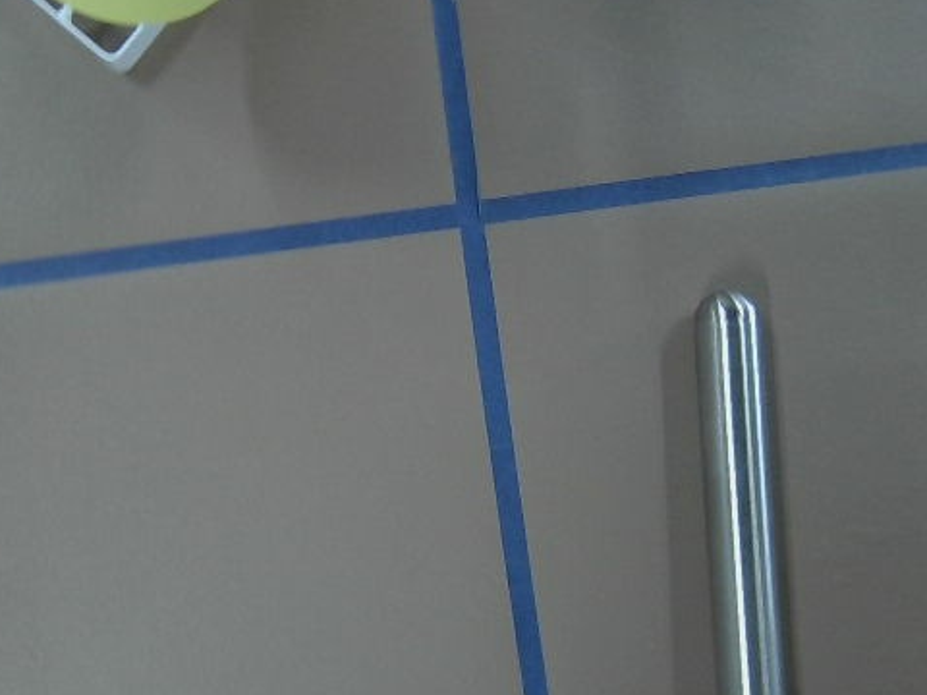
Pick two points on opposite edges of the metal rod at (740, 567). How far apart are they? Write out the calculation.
Physical size ≈ 2.8 cm
Edges: (711, 569), (780, 566)
Size in pixels = √((780 − 711)² + (569 − 566)²) = 69 px
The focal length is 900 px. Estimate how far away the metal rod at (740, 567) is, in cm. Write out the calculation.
Distance = focal length × physical size / size in pixels = 900 × 2.8 / 69 = 36.5 cm
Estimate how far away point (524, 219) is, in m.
0.358
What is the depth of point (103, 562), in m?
0.361
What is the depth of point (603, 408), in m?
0.361
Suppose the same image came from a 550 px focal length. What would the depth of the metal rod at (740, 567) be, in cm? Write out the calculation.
Distance = focal length × physical size / size in pixels = 550 × 2.8 / 69 = 22.3 cm
